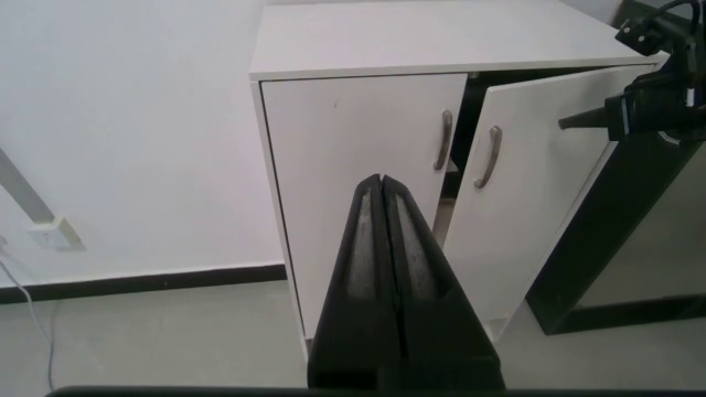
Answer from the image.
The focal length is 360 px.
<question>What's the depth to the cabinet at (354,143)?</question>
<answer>50.5cm</answer>
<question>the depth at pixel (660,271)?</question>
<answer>93.6cm</answer>
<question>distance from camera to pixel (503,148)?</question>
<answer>55.6cm</answer>
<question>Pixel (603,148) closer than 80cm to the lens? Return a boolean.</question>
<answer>True</answer>
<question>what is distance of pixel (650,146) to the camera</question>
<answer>67.4cm</answer>
